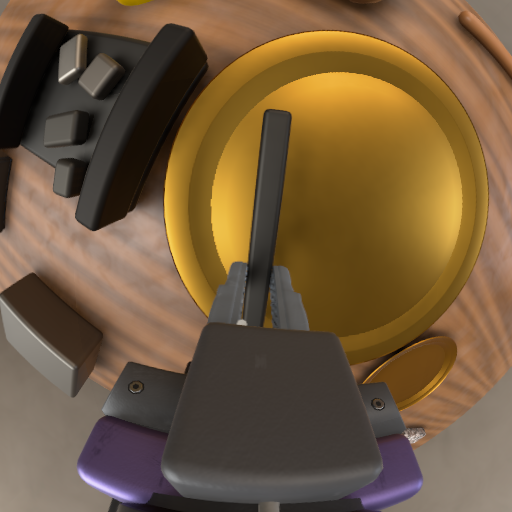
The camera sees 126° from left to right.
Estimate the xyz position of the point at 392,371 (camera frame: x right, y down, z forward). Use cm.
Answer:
(20.6, 17.5, 27.8)

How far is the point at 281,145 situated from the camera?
130 millimetres

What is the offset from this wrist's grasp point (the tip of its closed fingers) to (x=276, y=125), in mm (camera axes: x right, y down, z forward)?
(10, -92, -43)

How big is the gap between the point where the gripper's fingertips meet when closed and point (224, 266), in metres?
0.061

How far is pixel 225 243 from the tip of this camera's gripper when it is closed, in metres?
0.059

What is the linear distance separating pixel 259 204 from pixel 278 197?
1.3 centimetres

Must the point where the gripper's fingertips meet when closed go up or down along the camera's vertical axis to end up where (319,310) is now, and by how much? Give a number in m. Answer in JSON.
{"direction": "down", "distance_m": 0.045}

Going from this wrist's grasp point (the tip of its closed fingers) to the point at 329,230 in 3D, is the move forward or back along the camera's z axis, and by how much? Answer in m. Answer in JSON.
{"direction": "forward", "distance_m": 0.037}

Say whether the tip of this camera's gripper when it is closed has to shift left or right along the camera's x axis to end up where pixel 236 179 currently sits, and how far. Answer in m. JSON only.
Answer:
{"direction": "left", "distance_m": 0.019}

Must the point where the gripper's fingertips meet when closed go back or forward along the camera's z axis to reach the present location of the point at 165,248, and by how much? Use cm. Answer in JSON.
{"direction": "forward", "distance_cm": 5.3}

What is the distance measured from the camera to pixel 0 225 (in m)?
0.199

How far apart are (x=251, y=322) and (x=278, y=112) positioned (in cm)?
15.0

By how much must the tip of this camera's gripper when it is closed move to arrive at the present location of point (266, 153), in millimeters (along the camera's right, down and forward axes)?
(4, -76, -36)

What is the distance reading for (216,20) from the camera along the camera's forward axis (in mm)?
136

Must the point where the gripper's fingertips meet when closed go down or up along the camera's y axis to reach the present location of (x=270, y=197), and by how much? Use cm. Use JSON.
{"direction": "up", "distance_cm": 5.0}

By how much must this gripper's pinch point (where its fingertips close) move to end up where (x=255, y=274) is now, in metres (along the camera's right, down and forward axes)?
(-0.002, 0.000, -0.007)

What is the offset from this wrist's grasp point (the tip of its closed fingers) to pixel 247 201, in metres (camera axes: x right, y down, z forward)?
(-0.010, -0.061, 0.030)

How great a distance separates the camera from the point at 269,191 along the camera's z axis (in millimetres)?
140

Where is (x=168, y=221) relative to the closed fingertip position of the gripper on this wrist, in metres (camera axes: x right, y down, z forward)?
(-0.079, -0.044, 0.025)
